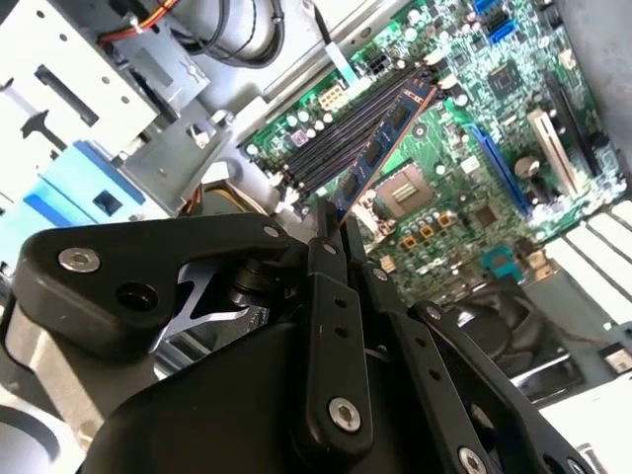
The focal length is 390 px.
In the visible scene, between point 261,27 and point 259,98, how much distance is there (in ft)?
0.169

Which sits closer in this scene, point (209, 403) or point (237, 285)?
point (209, 403)

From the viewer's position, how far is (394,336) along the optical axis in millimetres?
91

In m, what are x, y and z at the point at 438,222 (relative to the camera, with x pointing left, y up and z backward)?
(-0.114, 0.013, -0.360)

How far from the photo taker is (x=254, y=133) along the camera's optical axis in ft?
1.067

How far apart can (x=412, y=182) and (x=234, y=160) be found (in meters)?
0.156

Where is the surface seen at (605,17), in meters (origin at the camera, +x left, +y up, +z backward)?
(-0.178, 0.134, -0.238)

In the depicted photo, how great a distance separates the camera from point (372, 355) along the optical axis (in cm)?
9.0

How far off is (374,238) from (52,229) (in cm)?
30.8

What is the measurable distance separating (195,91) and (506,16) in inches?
8.76

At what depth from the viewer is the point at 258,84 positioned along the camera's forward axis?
31.5 centimetres

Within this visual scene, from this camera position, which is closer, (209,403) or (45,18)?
(209,403)

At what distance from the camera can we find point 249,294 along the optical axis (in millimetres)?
107

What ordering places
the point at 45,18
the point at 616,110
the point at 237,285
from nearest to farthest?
1. the point at 237,285
2. the point at 45,18
3. the point at 616,110

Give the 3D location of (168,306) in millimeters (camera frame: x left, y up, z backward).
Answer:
(27, -13, -71)

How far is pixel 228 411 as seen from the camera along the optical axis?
2.41 inches

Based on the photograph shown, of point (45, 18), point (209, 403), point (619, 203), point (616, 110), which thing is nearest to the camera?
point (209, 403)

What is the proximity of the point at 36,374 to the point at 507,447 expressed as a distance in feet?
0.317

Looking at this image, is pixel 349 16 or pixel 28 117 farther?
pixel 349 16

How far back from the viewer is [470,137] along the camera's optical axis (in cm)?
32.1

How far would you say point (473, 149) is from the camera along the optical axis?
326 millimetres

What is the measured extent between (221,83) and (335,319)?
282 mm

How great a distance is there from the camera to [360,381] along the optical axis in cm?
7.0
